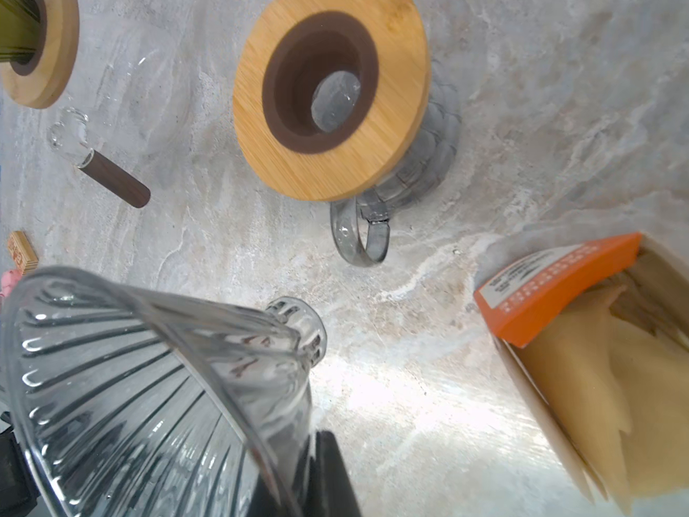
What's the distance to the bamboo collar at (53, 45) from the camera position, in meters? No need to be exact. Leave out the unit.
0.22
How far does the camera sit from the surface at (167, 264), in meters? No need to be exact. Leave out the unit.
0.36
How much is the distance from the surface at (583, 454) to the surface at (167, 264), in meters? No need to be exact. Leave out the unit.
0.35
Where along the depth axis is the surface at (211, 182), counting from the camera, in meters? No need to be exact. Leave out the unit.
0.33
